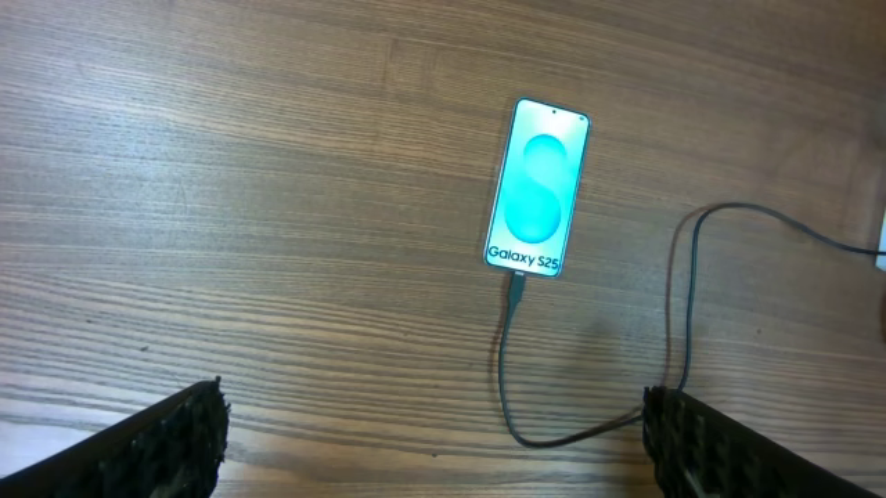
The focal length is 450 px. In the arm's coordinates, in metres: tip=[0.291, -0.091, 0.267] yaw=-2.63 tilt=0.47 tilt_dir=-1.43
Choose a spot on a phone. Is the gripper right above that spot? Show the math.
Phone: at (540, 174)
Where the gripper would land: (380, 283)
Error right in the picture ~ 0.136 m
Error up in the picture ~ 0.093 m
Picture right, in the arm's axes = (cos(yaw), sin(yaw)) = (cos(-2.63), sin(-2.63)) = (-0.872, -0.490)
Picture up, in the arm's axes = (-sin(yaw), cos(yaw)) = (0.490, -0.872)
Move = error right * picture right + error up * picture up = 0.136 * (-0.872, -0.490) + 0.093 * (0.490, -0.872) = (-0.073, -0.148) m
Target = tip + move = (0.291, -0.091) + (-0.073, -0.148) = (0.218, -0.239) m
Distance to move = sqrt((-0.073)**2 + (-0.148)**2) = 0.165 m
Lined up (within 0.02 m)? 0.165 >= 0.02, so no
